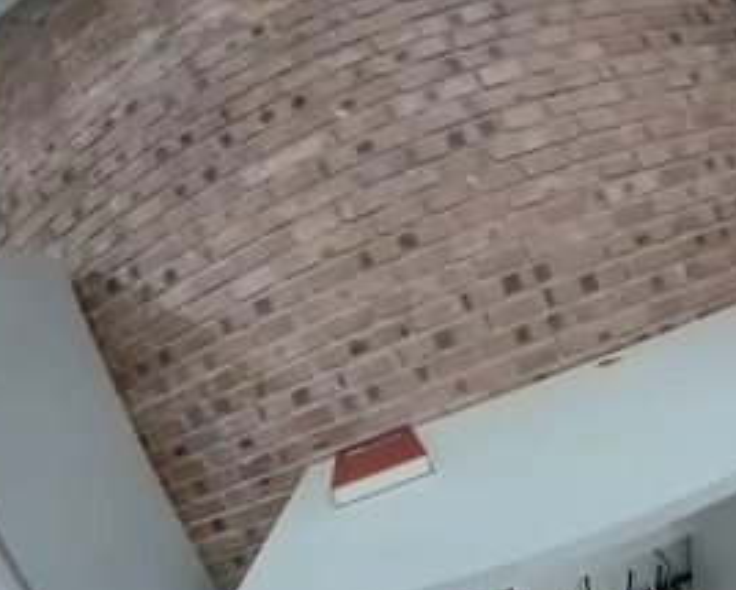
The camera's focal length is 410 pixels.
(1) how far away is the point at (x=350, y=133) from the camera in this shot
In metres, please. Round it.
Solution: 1.02 metres
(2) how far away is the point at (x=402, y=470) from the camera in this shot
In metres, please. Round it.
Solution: 0.62 metres
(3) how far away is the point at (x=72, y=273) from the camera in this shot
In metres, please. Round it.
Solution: 1.02 metres
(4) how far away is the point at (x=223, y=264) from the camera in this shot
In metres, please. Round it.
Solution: 1.00 metres
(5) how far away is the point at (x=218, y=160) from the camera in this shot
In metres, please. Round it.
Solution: 1.03 metres
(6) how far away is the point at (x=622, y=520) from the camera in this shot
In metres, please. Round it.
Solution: 0.34 metres
